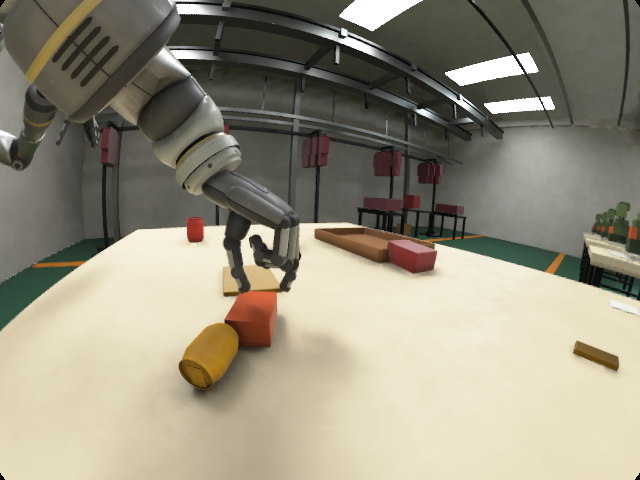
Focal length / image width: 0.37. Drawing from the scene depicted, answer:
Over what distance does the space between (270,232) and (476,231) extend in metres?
8.928

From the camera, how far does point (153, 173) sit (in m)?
4.525

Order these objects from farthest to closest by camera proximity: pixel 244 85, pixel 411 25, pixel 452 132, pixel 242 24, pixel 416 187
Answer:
1. pixel 416 187
2. pixel 452 132
3. pixel 244 85
4. pixel 411 25
5. pixel 242 24

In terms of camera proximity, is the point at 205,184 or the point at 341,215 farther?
the point at 341,215

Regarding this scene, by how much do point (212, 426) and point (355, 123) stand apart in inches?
304.10

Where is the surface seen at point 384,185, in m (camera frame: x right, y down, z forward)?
(2.175, -1.837, 7.704)

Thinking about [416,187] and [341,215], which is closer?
[341,215]

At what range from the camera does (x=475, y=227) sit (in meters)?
7.556

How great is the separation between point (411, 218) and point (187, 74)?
9.221m

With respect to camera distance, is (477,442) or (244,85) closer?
(477,442)

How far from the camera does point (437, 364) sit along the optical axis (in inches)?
7.33

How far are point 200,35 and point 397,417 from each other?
5.603 m

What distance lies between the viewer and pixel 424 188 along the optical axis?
870.8 centimetres

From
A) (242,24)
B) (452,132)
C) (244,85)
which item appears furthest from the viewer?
(452,132)

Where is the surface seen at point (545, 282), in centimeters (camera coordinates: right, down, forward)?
(53.4, 10.1, 37.9)

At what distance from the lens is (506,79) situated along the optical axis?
137.78 inches

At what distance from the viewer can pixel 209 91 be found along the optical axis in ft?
15.426

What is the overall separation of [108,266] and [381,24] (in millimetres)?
4833

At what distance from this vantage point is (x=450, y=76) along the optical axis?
4.189m

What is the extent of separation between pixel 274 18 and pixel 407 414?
12.929ft

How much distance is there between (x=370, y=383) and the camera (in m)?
0.169

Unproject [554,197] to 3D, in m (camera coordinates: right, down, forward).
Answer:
(7.204, -1.306, 4.711)

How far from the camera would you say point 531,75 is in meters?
2.883
